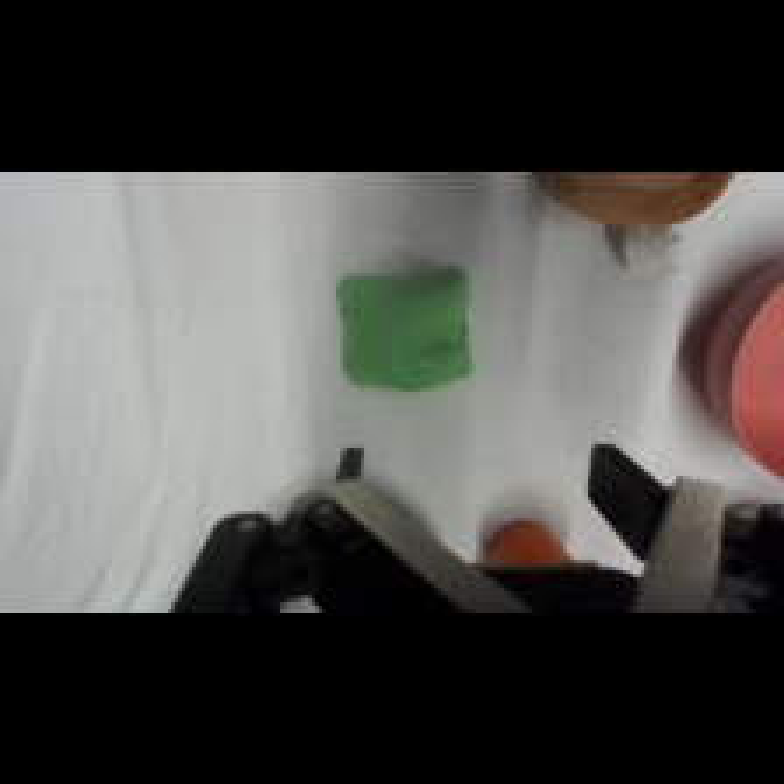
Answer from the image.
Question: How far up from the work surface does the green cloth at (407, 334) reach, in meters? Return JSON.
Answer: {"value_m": 0.034}

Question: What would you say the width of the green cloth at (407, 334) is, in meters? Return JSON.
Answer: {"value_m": 0.094}

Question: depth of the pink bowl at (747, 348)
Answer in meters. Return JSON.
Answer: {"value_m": 0.317}

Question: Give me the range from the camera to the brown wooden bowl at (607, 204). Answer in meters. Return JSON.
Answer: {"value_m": 0.242}

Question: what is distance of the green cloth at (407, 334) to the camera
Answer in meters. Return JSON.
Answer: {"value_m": 0.291}

